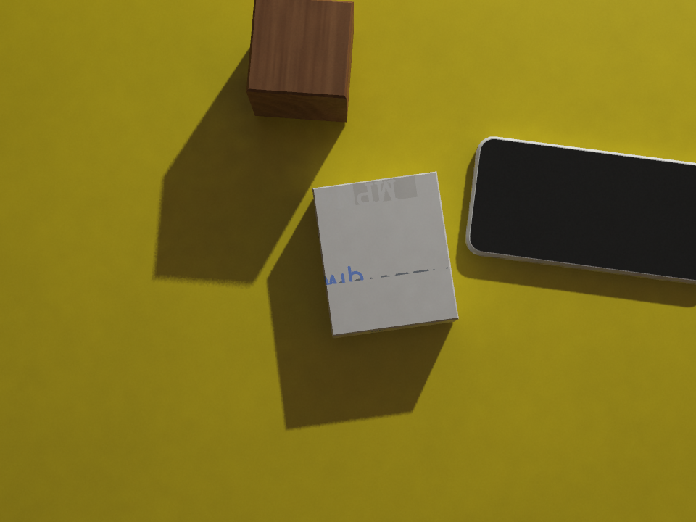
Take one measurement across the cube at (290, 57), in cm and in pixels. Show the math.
Real size: about 5.6 cm
Edges: (249, 54), (351, 62)
Size in the image = sqrt((351 - 249)^2 + (62 - 54)^2) = 102 px
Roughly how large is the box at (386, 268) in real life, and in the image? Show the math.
Real size: about 8.5 cm
Edges: (375, 180), (395, 329)
Size in the image = sqrt((395 - 375)^2 + (329 - 180)^2) = 150 px
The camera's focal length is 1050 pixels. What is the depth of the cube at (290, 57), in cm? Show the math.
Depth = focal length * real size / size in the image = 1050 * 5.6 / 102 = 57.6 cm
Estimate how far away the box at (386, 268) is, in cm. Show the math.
Depth = focal length * real size / size in the image = 1050 * 8.5 / 150 = 59.5 cm
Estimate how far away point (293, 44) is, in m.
0.572
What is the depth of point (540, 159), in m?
0.612
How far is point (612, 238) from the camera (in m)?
0.606
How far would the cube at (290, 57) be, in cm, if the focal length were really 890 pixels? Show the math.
Depth = focal length * real size / size in the image = 890 * 5.6 / 102 = 48.9 cm
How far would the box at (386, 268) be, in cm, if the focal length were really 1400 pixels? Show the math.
Depth = focal length * real size / size in the image = 1400 * 8.5 / 150 = 79.3 cm
